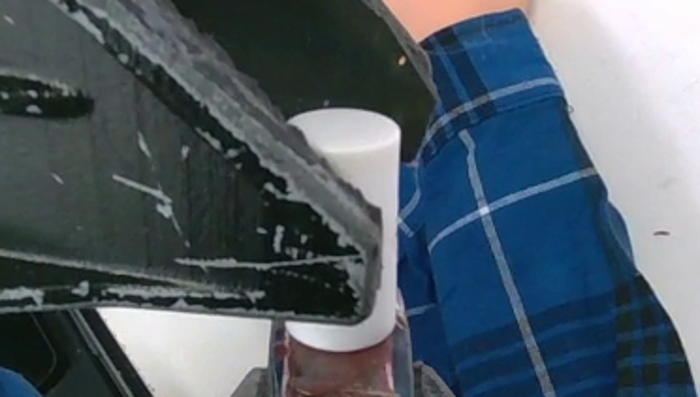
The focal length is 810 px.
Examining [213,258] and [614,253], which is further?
[614,253]

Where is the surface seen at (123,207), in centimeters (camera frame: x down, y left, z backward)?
(0.1, 2.3, -8.4)

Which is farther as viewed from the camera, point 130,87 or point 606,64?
point 606,64

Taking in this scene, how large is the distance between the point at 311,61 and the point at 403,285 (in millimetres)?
232

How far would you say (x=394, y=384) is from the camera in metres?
0.108

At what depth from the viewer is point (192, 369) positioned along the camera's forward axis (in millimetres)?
380

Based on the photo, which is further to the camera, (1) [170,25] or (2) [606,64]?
(2) [606,64]

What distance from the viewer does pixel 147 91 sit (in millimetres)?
77

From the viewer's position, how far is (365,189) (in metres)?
0.100

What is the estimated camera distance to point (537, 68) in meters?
0.319

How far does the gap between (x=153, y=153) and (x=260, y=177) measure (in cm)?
1.1

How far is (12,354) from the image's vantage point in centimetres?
42.5

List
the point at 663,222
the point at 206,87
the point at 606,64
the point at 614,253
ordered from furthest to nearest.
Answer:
the point at 606,64 > the point at 663,222 > the point at 614,253 > the point at 206,87

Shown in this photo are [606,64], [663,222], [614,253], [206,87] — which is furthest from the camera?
[606,64]

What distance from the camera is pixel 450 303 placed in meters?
0.294

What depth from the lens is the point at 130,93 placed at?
7.7 cm

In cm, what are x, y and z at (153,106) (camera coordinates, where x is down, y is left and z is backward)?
(-0.8, 1.8, -7.7)

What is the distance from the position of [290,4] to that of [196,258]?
0.045 metres

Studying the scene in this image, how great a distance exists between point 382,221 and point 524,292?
0.193m

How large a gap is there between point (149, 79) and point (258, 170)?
1.3cm

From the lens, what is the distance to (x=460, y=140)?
31.3cm

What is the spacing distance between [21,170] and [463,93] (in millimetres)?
253

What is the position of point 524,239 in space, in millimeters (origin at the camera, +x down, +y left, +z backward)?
(15, -62, -289)
